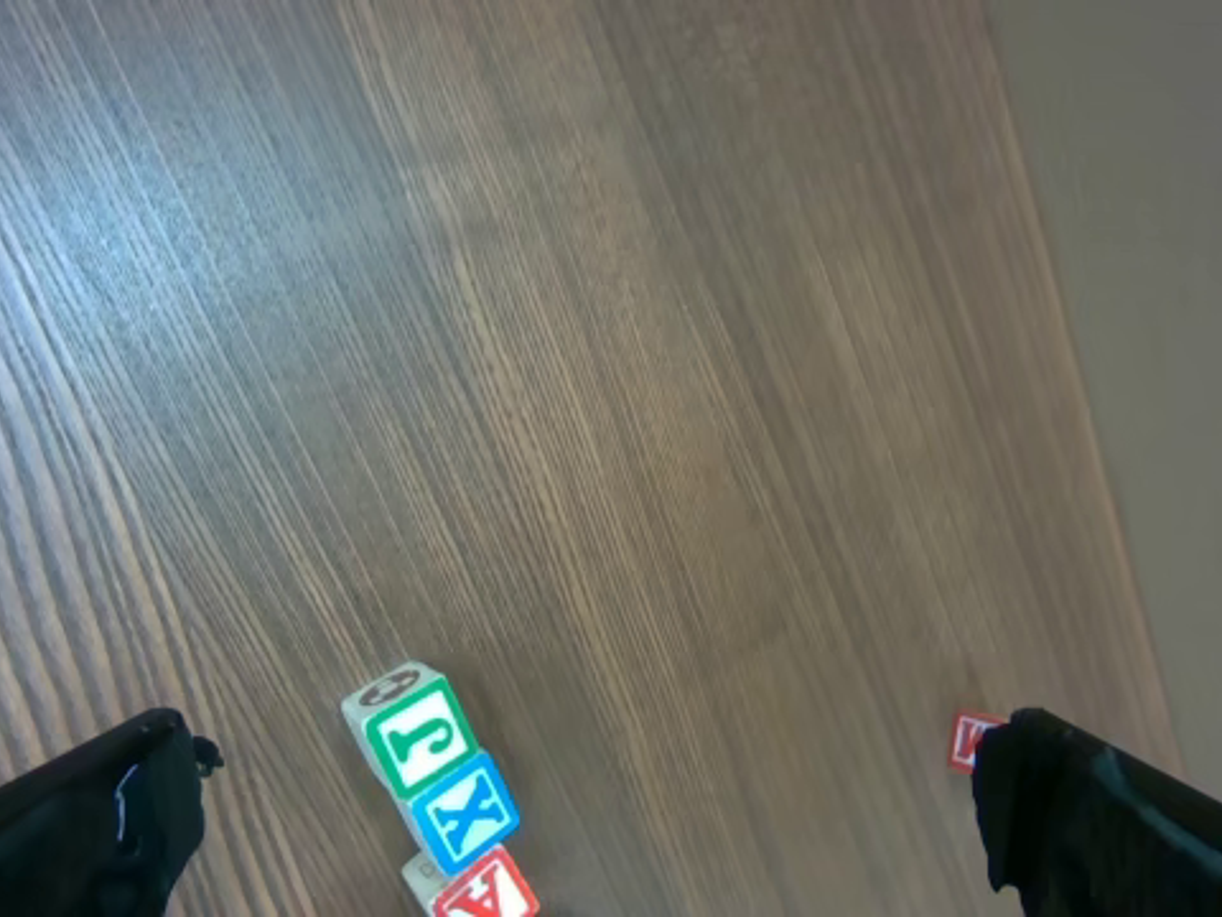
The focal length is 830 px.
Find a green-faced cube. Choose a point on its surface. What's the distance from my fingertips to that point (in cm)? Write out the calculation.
Where the fingertips would meet: pixel (594, 753), depth ≈ 9.5 cm
Green-faced cube: pixel (406, 717), depth ≈ 25.8 cm
Forward = object depth - fingertip depth = 25.8 - 9.5 = 16.3 cm
Right of the fingertips ≈ -6.0 cm
Down from the fingertips ≈ 4.6 cm
Total distance = √(forward² + right² + down²) = √(16.3² + (-6.0)² + 4.6²) = 18.0 cm
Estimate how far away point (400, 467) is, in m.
0.291
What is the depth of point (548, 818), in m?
0.313
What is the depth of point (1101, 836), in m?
0.077
